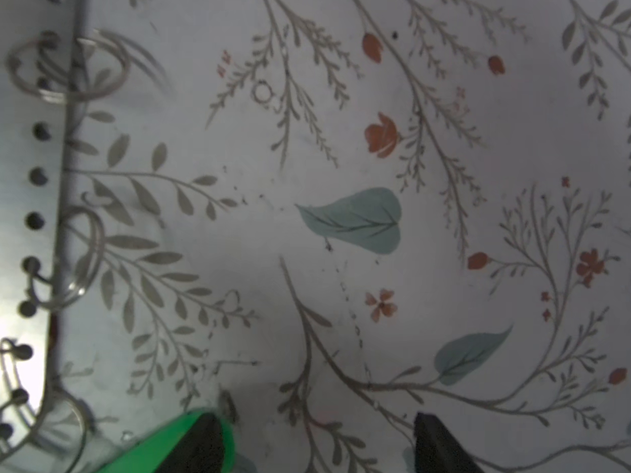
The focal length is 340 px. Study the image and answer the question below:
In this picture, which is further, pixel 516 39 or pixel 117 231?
pixel 516 39

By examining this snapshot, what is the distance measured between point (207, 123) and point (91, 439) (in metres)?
0.086

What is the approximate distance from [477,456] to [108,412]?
0.407ft

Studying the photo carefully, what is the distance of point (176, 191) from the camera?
0.092m

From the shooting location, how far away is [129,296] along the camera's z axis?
0.299 ft

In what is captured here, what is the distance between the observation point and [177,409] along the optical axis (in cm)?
9.6

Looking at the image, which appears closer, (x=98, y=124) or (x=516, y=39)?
(x=98, y=124)

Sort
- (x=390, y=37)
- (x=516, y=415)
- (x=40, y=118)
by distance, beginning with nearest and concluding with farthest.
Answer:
1. (x=40, y=118)
2. (x=390, y=37)
3. (x=516, y=415)

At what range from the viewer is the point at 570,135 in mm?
123

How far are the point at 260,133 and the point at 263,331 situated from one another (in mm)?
54

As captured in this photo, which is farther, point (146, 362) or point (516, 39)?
point (516, 39)

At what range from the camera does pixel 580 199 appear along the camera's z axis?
12.6 centimetres

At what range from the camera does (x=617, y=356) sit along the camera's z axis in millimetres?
137

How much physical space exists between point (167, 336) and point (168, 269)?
1.8 centimetres

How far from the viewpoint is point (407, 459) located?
0.116 metres

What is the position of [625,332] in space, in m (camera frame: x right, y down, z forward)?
(0.127, 0.037, 0.137)

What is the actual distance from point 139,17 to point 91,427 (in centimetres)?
10.1

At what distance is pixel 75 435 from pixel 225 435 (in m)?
0.039

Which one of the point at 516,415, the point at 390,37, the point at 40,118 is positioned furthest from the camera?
the point at 516,415

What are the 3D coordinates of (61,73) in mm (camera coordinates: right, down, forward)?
(-62, -37, 84)

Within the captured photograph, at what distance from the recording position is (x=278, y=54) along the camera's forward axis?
9.6cm

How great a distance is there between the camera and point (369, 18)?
10.1cm

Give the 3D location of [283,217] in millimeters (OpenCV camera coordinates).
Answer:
(-9, -5, 100)
